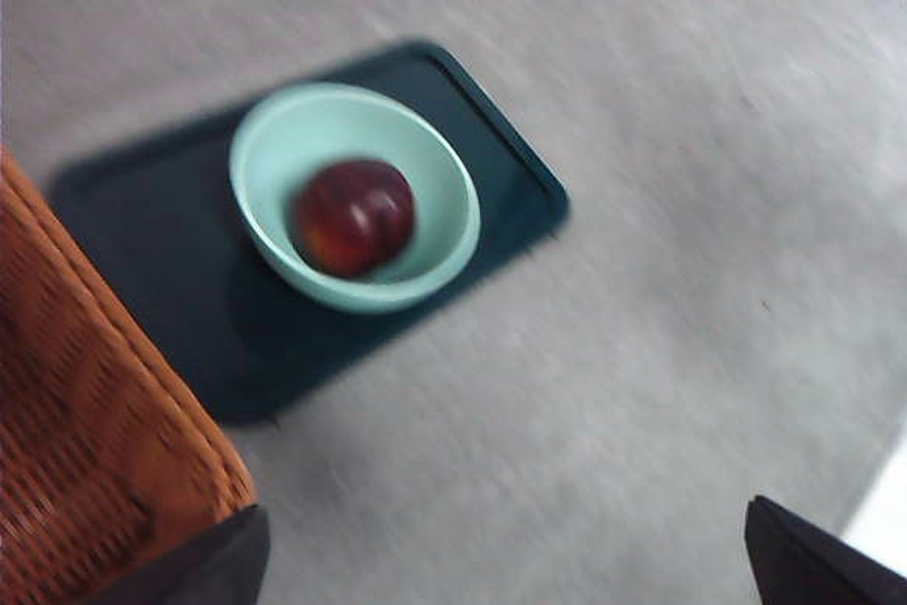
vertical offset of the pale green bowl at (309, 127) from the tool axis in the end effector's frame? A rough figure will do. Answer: It's 5 cm up in the gripper's frame.
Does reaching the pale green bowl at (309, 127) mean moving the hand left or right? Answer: left
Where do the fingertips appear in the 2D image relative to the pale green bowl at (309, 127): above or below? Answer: In the 2D image, the fingertips are below the pale green bowl at (309, 127).
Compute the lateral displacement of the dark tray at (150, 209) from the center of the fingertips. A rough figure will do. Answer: I'd say 19 cm left.
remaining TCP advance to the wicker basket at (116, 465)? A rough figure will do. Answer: Around 17 cm forward.
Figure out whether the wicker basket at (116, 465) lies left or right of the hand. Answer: Confirmed: left.
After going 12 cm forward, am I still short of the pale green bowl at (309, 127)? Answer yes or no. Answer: Yes.
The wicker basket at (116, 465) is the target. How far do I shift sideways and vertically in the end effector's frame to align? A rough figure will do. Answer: Move 17 cm left and 8 cm down.
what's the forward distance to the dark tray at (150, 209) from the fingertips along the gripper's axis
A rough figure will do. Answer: Close to 27 cm.
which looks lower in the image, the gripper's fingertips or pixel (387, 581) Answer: In the image, pixel (387, 581) appears lower than the gripper's fingertips.
